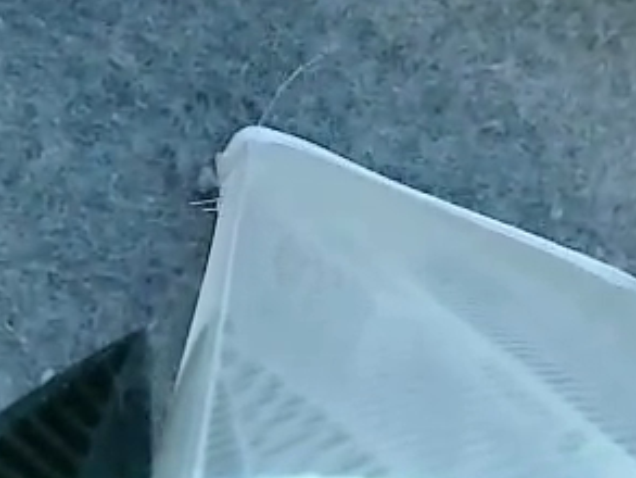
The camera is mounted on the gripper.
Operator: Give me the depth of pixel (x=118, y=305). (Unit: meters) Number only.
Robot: 0.268
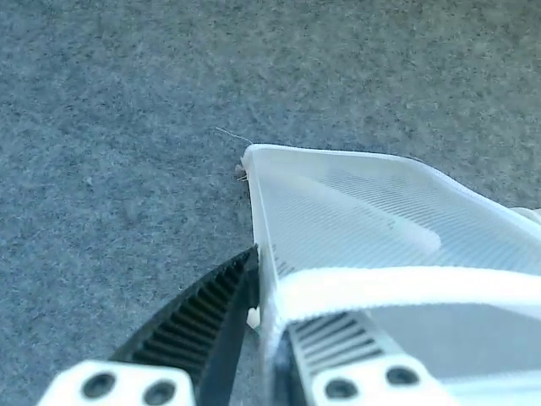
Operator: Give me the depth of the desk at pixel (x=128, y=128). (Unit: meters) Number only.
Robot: 0.290
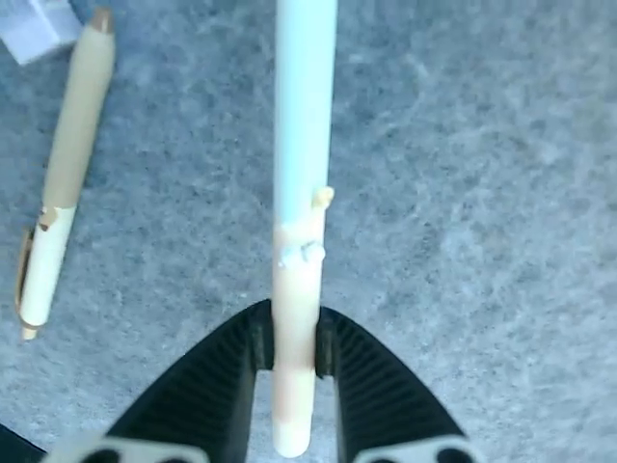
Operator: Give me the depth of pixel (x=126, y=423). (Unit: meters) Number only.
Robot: 0.079
